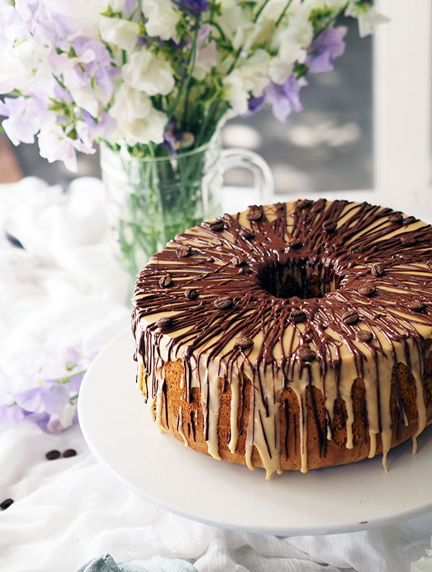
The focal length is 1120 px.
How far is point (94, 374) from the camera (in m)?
0.75
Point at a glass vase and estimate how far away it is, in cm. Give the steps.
Position in the image: (169, 194)
Edges: (109, 220), (259, 156)
Span in pixels = sqrt((259 - 109)**2 + (220 - 156)**2) = 163 px
Actual span ~ 12.5 cm
Depth = focal length * actual span / span in pixels = 1120 * 12.5 / 163 = 85.9 cm
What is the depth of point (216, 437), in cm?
66.5
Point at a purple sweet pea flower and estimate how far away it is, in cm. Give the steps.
Position in the image: (44, 398)
Edges: (16, 401), (69, 394)
Span in pixels = sqrt((69 - 16)**2 + (401 - 394)**2) = 53 px
Actual span ~ 3.7 cm
Depth = focal length * actual span / span in pixels = 1120 * 3.7 / 53 = 78.2 cm
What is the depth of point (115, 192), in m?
0.86
